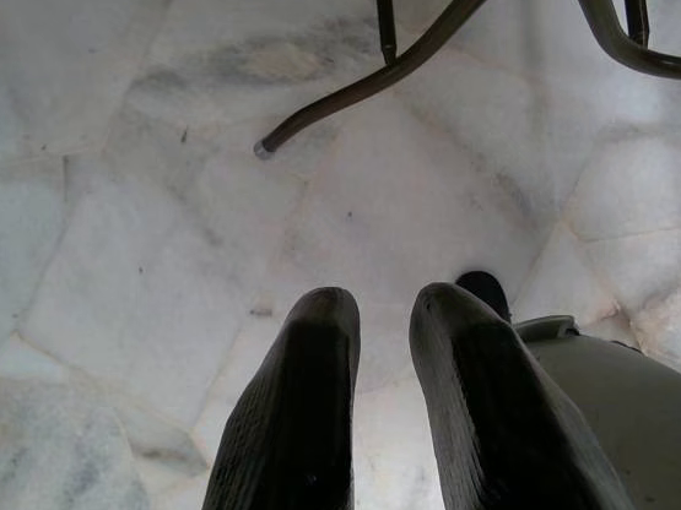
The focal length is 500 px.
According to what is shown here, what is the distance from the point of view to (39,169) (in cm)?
81.1

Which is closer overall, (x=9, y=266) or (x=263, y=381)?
(x=263, y=381)

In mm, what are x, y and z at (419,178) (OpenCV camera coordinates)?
(107, -103, 676)

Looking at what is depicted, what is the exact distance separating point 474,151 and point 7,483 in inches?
33.86

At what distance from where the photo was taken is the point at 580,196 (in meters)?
0.636

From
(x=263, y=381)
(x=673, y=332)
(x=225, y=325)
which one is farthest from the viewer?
(x=225, y=325)

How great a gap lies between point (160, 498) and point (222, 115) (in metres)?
0.568

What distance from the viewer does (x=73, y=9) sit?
841 mm

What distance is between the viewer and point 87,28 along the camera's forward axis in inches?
32.53

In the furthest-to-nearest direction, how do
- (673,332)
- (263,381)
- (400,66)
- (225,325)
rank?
(225,325), (673,332), (400,66), (263,381)

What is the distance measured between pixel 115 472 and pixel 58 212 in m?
0.411

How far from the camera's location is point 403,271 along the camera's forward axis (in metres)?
0.671

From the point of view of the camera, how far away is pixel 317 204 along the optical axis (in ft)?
2.300

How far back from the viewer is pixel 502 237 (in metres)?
0.649

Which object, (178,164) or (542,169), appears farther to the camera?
(178,164)

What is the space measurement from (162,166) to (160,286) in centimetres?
18.0

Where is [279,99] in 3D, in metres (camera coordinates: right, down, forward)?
(-0.087, -0.222, 0.723)

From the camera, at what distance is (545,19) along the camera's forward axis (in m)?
0.659

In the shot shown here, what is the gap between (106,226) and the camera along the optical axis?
0.768 meters

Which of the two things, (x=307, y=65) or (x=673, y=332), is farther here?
(x=307, y=65)

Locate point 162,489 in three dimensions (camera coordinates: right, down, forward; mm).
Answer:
(-259, 343, 719)

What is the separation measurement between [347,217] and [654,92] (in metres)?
0.423

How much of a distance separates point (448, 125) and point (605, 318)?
1.053 feet
